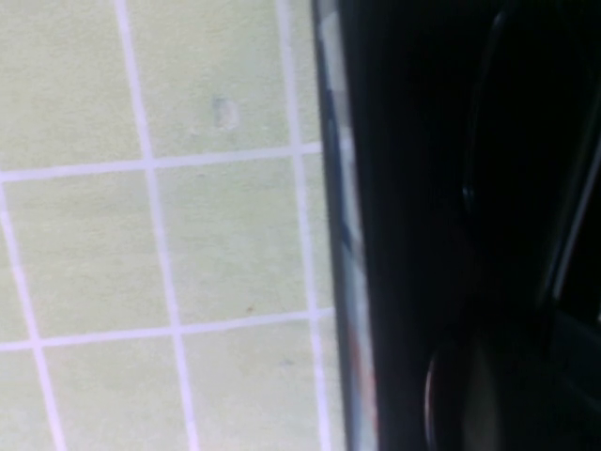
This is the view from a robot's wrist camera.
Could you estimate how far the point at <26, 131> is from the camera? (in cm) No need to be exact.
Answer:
15 cm.
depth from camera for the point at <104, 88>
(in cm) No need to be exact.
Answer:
15 cm.
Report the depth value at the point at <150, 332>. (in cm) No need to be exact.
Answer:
17 cm.
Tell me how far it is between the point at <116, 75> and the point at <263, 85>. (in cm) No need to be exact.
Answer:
4 cm.
